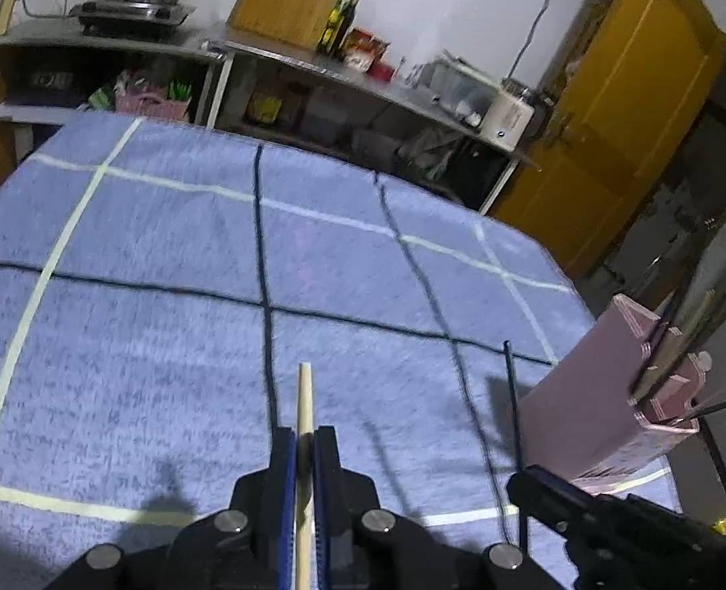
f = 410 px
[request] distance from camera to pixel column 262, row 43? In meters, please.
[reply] 1.067 m.
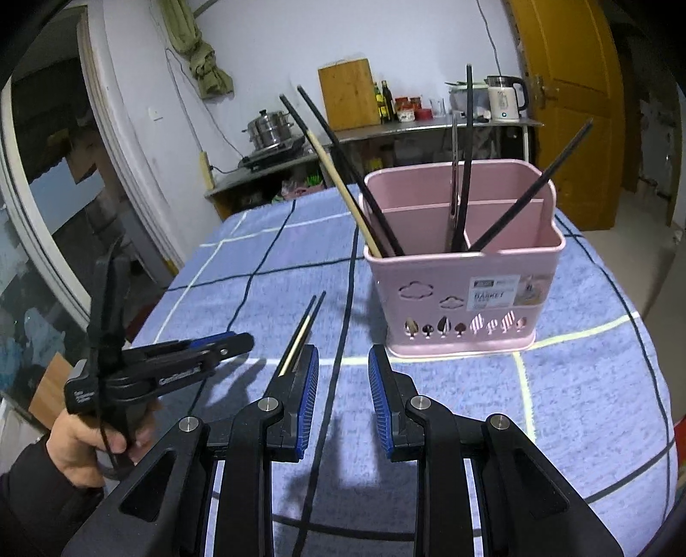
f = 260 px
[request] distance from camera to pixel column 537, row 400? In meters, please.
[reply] 0.155 m.
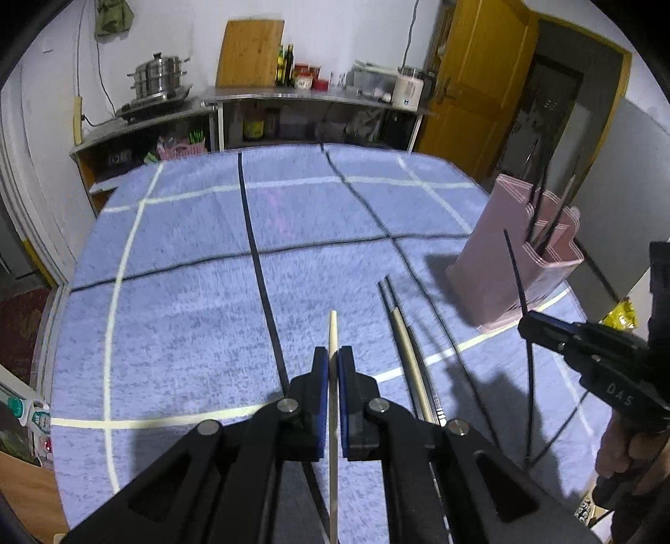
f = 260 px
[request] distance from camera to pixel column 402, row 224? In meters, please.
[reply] 0.338 m.
